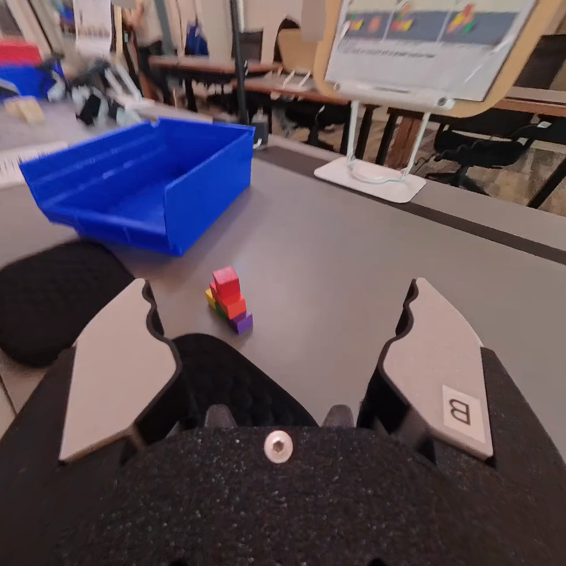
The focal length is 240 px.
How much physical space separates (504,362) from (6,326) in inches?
19.35

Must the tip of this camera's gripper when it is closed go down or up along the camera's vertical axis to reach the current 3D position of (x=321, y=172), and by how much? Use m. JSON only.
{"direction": "up", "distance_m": 0.255}

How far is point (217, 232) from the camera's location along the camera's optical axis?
0.39 m

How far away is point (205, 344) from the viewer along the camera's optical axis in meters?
0.22

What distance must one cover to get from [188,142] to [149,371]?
1.831 ft

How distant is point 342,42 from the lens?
440 millimetres

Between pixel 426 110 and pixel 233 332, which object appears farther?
pixel 426 110

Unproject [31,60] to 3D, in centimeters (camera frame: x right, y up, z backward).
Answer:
(-128.8, 114.1, -121.7)

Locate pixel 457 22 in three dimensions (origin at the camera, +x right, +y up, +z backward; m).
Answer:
(0.257, 0.384, -0.350)

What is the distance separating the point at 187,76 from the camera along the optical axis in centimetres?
246.7

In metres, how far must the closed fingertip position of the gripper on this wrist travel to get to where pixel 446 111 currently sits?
0.46

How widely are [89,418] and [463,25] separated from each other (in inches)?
23.23

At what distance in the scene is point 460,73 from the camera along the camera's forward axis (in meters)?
0.36

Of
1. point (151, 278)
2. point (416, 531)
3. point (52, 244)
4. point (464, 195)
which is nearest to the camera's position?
point (416, 531)

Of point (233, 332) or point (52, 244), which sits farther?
point (52, 244)

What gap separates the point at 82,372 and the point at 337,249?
338mm

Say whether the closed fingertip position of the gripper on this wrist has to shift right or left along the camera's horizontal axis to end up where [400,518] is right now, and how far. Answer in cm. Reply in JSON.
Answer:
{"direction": "right", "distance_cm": 2.2}

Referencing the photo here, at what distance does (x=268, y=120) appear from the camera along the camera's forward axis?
2434mm

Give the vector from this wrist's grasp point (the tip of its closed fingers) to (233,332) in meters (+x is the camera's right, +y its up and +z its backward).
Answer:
(-0.051, -0.062, -0.111)

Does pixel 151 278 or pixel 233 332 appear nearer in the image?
pixel 233 332

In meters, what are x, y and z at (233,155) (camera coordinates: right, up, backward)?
(-0.083, 0.214, -0.400)

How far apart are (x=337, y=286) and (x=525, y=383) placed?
20.2cm

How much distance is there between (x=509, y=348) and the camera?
251 millimetres

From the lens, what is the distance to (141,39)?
3.51 metres

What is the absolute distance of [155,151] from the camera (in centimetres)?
48.5

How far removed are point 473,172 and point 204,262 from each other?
3.21 meters

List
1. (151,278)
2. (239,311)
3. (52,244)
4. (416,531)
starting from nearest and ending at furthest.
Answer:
(416,531)
(239,311)
(151,278)
(52,244)
